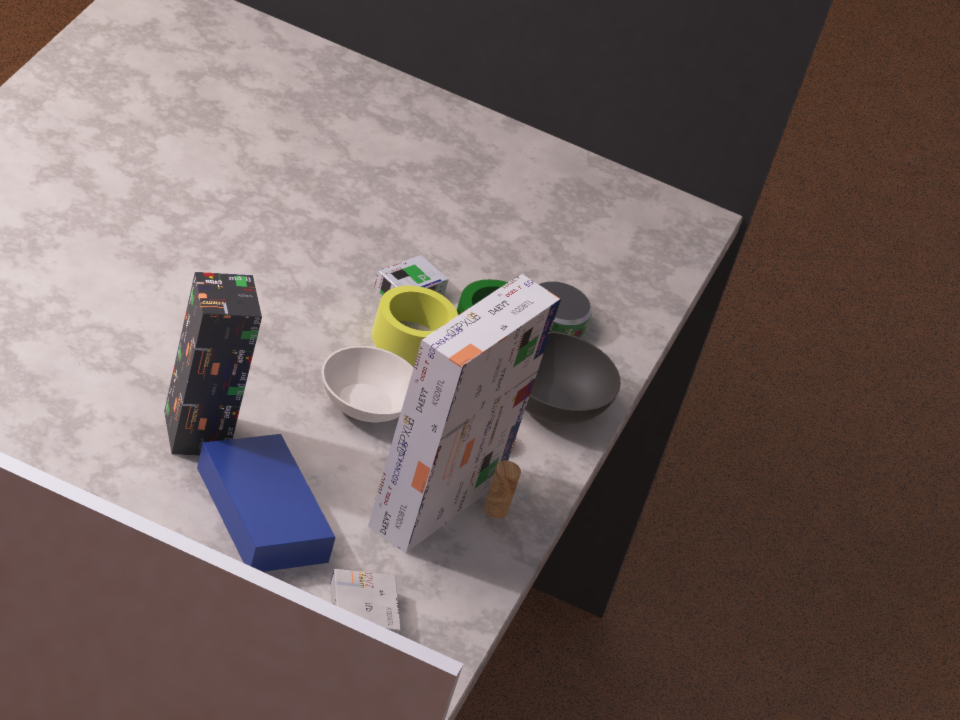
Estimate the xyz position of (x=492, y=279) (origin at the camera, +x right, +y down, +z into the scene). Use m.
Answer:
(0.016, -0.102, 3.533)

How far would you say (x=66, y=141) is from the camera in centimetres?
362.5

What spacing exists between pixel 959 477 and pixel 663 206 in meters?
1.228

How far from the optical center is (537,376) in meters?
3.470

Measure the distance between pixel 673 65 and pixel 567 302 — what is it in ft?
1.378

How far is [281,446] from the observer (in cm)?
320.4

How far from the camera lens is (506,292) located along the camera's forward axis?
10.243 ft

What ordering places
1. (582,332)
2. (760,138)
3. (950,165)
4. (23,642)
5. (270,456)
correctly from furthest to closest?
(950,165) → (760,138) → (582,332) → (270,456) → (23,642)

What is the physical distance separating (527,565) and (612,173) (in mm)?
833

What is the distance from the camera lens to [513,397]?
3186mm

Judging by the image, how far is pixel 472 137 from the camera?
385.4 cm

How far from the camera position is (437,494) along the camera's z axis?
315.6 centimetres

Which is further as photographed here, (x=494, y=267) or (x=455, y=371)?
(x=494, y=267)

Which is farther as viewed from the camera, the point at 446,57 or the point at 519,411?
the point at 446,57

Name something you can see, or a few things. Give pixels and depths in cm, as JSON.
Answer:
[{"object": "box", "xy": [265, 503], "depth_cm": 312.4}]

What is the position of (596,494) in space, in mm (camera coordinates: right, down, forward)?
(176, 204, 4219)

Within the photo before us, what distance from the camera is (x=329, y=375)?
10.995 ft

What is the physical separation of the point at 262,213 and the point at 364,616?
0.747 m
